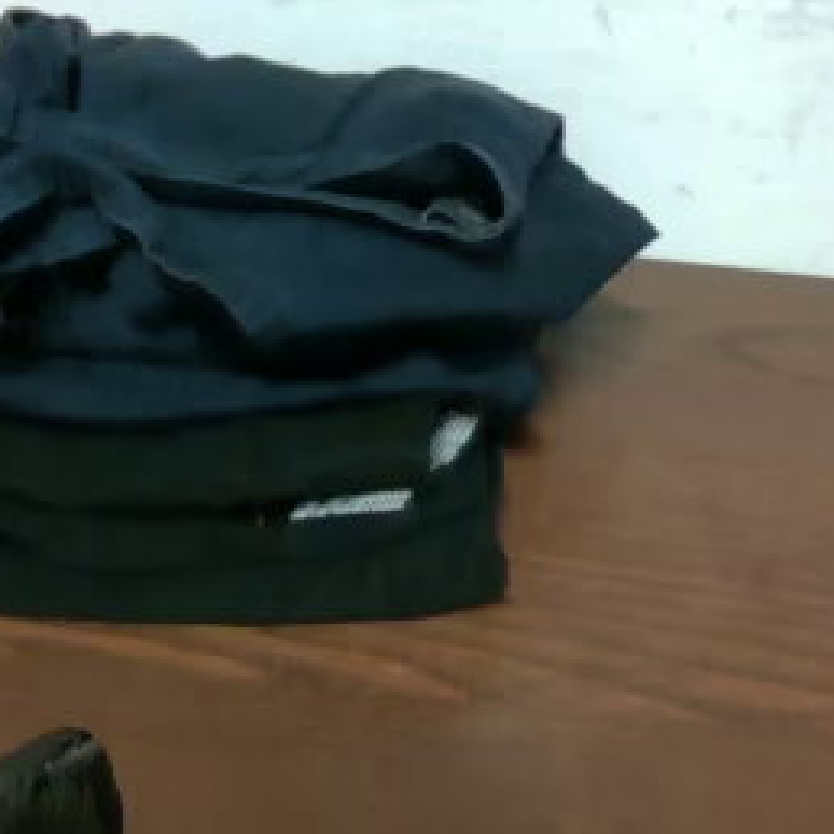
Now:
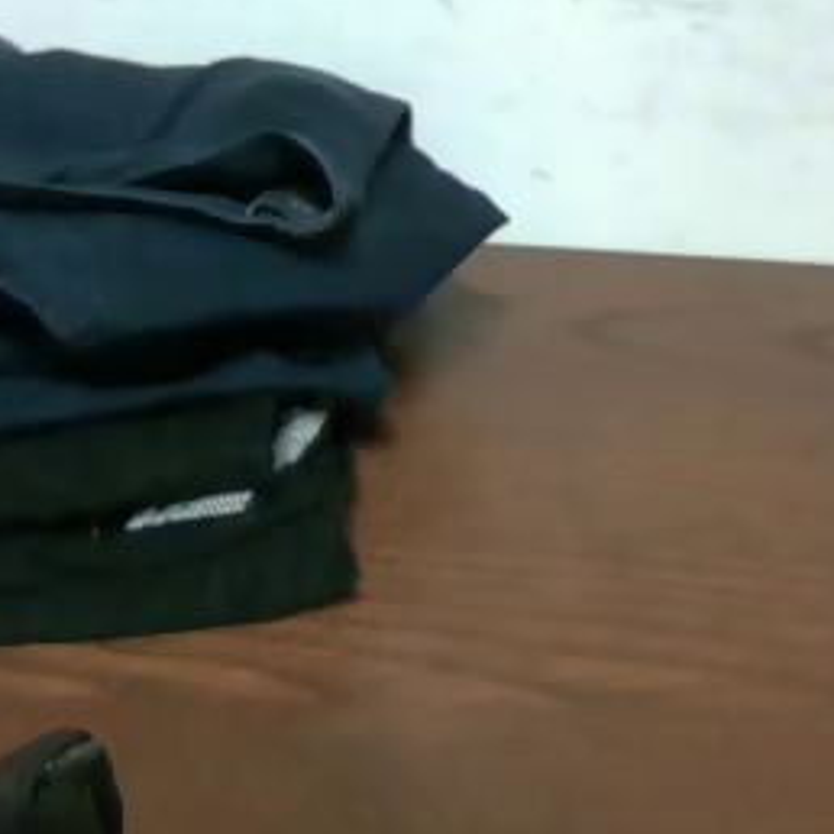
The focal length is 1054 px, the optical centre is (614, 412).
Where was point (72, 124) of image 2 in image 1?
[250, 127]
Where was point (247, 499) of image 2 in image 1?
[406, 498]
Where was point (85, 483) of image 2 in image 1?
[256, 472]
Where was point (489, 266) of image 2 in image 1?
[639, 280]
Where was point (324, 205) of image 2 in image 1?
[494, 214]
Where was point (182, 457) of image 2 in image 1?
[347, 453]
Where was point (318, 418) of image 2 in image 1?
[471, 422]
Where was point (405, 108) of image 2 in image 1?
[559, 121]
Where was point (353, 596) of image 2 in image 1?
[503, 599]
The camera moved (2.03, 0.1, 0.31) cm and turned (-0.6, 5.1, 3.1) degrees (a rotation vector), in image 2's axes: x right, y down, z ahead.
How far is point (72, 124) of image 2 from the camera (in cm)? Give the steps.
Same point in image 1: (250, 127)
Lens distortion: small
Without the rotation = (250, 127) rotated by (0.6, -5.1, -3.1) degrees = (124, 128)
Disparity in x = 124 - 72 = 52 px
Pixels from centre = 124 - 614 = -490 px
Depth = (focal length × move right - pixels from centre × move ahead) / disparity = (1054 × 2.03 - (-490) × 0.31) / 52 = (2139.62 - (-151.9)) / 52 = 2291.52 / 52 = 44.1 cm
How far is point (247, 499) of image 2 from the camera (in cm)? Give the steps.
Same point in image 1: (406, 498)
Lens distortion: small
Without the rotation = (406, 498) rotated by (0.6, -5.1, -3.1) degrees = (312, 503)
Disparity in x = 312 - 247 = 65 px
Pixels from centre = 312 - 614 = -302 px
Depth = (focal length × move right - pixels from centre × move ahead) / disparity = (1054 × 2.03 - (-302) × 0.31) / 65 = (2139.62 - (-93.62)) / 65 = 2233.24 / 65 = 34.4 cm
